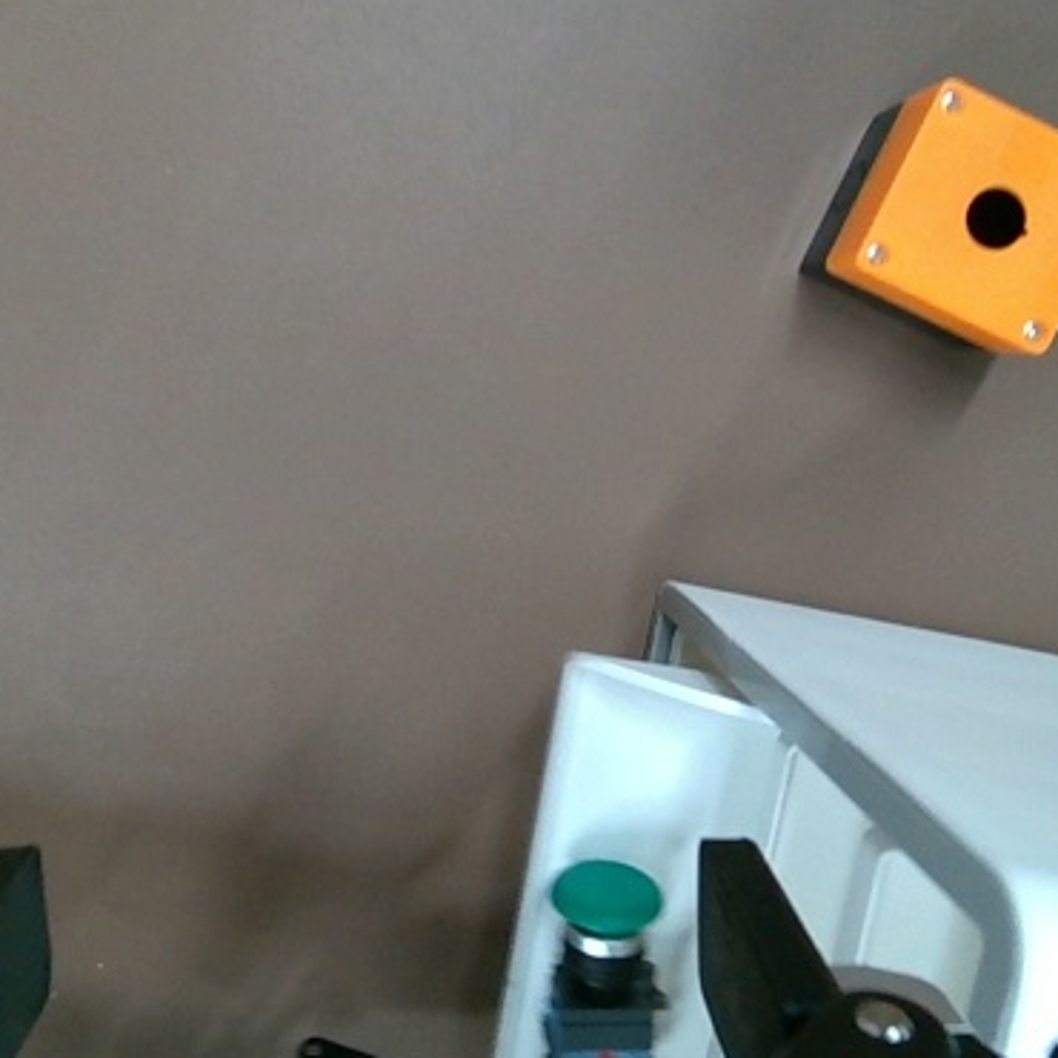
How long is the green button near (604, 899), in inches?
roughly 1.5 inches
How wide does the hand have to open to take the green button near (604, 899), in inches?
roughly 1.0 inches
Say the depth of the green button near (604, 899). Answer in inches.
roughly 14.8 inches
